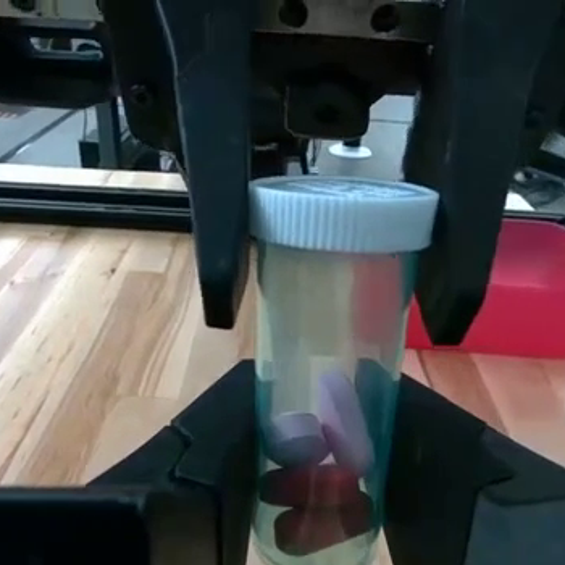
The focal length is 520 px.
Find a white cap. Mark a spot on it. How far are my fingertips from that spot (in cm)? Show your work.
Where the fingertips would meet: at (318, 386), depth: about 11.0 cm
White cap: at (318, 212), depth: about 7.3 cm
Ahead = object depth - fingertip depth = 7.3 - 11.0 = -3.7 cm
Right of the fingertips: about -0.3 cm
Down from the fingertips: about -3.1 cm
Distance = sqrt(ahead^2 + right^2 + down^2) = sqrt((-3.7)^2 + (-0.3)^2 + (-3.1)^2) = 4.8 cm
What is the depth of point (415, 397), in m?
0.086
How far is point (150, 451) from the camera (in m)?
0.067
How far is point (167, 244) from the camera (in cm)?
56.1
